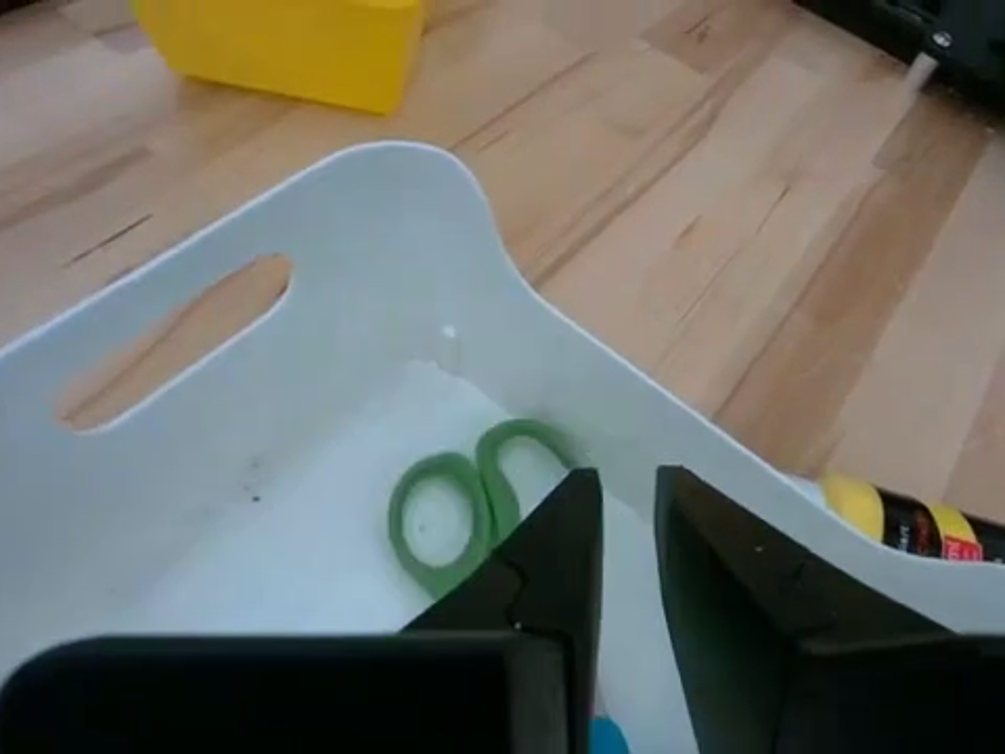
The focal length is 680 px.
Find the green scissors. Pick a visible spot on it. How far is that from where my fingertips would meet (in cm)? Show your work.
Where the fingertips would meet: pixel (636, 502), depth ≈ 11.0 cm
Green scissors: pixel (478, 478), depth ≈ 19.5 cm
Ahead = object depth − fingertip depth = 19.5 − 11.0 = 8.5 cm
Right of the fingertips ≈ -3.8 cm
Down from the fingertips ≈ 0.8 cm
Distance = √(ahead² + right² + down²) = √(8.5² + (-3.8)² + 0.8²) = 9.3 cm
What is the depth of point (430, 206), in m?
0.168
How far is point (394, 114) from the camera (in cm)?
28.3
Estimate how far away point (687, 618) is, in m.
0.086
